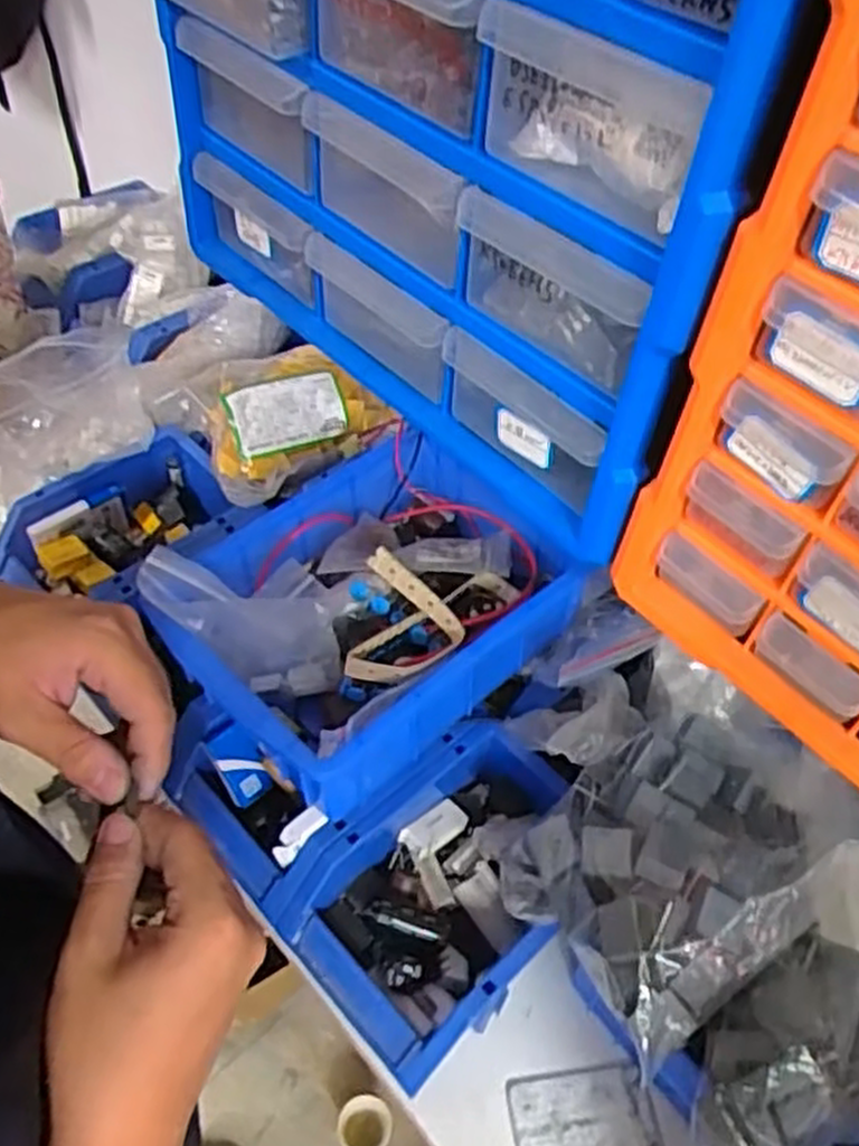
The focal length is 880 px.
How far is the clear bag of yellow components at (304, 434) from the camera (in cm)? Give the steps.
Endpoints: (228, 499), (390, 408)
True size ≈ 15.0 cm
Size in pixels = √((390 - 228)² + (499 - 408)²) = 186 px
Depth = focal length × true size / size in pixels = 880 × 15.0 / 186 = 71.0 cm
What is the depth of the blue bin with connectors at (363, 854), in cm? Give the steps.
Endpoints: (554, 772), (338, 1010)
True size ≈ 19.3 cm
Size in pixels = √((554 - 338)² + (1010 - 772)²) = 321 px
Depth = focal length × true size / size in pixels = 880 × 19.3 / 321 = 52.9 cm
